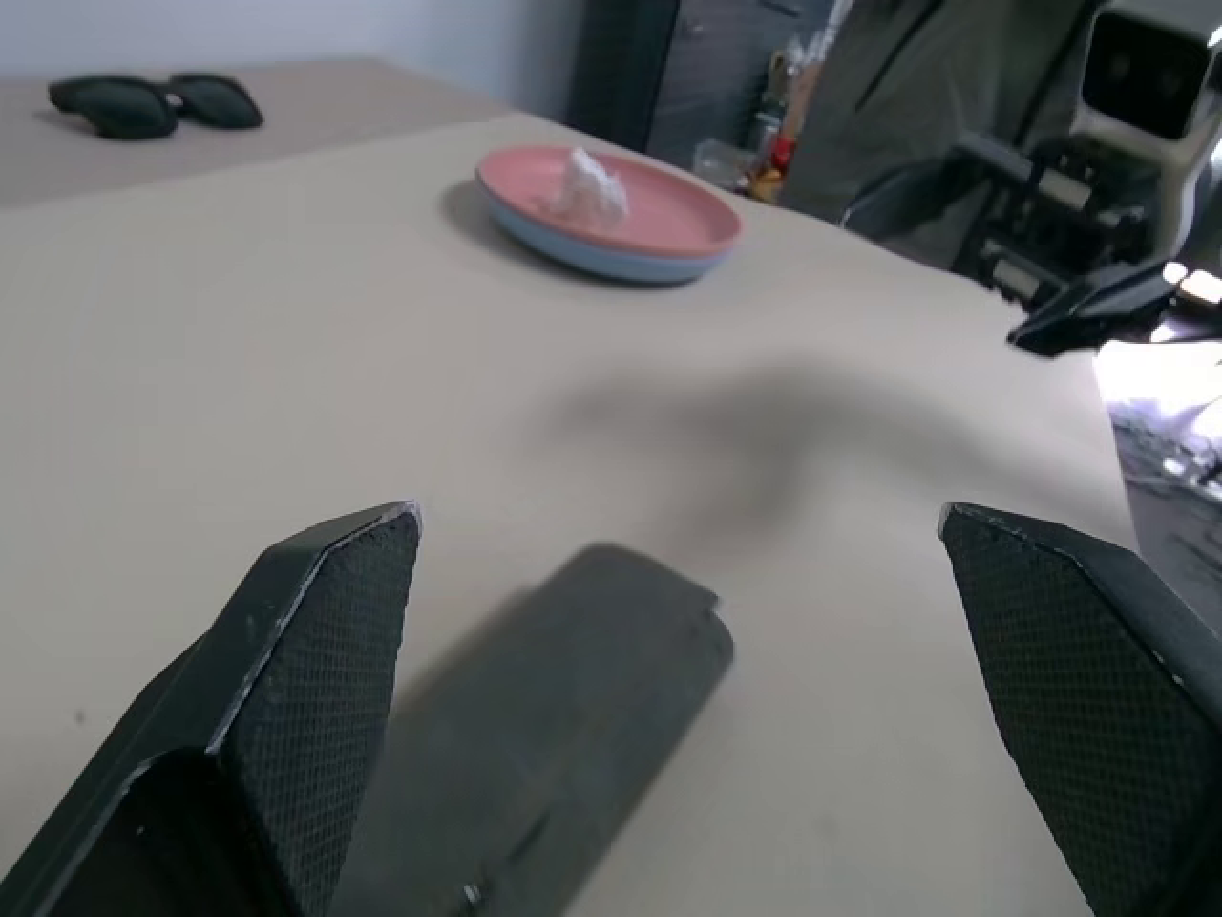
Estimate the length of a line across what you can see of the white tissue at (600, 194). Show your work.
Physical span: about 4.8 cm
Edges: (564, 181), (627, 204)
Apparent span = sqrt((627 - 564)^2 + (204 - 181)^2) = 67 px
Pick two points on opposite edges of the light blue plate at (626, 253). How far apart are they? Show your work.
Physical span: about 14.2 cm
Edges: (492, 216), (700, 274)
Apparent span = sqrt((700 - 492)^2 + (274 - 216)^2) = 216 px
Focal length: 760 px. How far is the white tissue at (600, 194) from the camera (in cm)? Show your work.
Depth = focal length * physical span / apparent span = 760 * 4.8 / 67 = 54.4 cm
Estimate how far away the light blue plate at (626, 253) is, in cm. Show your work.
Depth = focal length * physical span / apparent span = 760 * 14.2 / 216 = 50.0 cm
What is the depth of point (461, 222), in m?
0.513
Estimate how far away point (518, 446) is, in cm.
32.6
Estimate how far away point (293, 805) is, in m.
0.064
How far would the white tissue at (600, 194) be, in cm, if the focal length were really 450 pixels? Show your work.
Depth = focal length * physical span / apparent span = 450 * 4.8 / 67 = 32.2 cm
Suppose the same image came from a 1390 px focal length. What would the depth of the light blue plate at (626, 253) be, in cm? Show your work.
Depth = focal length * physical span / apparent span = 1390 * 14.2 / 216 = 91.4 cm
